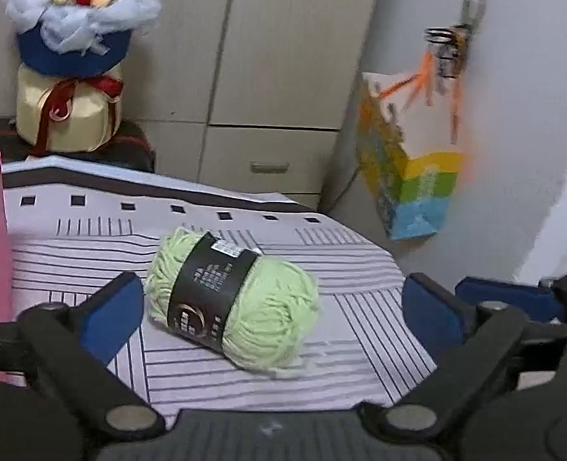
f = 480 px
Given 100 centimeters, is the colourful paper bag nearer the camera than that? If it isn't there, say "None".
Yes.
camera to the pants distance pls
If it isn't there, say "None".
None
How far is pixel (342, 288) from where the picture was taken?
Close to 45 centimeters.
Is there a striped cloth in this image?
Yes.
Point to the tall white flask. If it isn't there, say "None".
None
